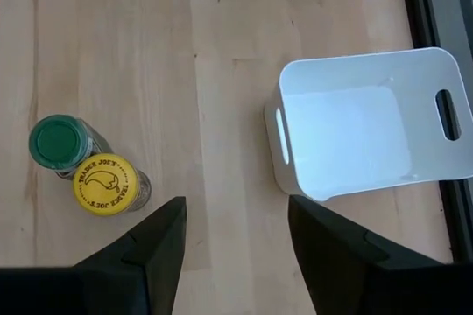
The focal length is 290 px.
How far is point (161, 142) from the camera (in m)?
0.34
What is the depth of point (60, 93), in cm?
33.3
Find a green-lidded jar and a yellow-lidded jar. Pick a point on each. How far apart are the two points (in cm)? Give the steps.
Green-lidded jar: pixel (59, 143), depth ≈ 22.0 cm
Yellow-lidded jar: pixel (109, 185), depth ≈ 21.8 cm
Gap across the image ≈ 5.2 cm
Depth gap = 22.0 − 21.8 = 0.2 cm
Total distance = √(gap across the image² + depth gap²) = √(5.2² + 0.2²) = 5.2 cm
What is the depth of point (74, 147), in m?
0.22
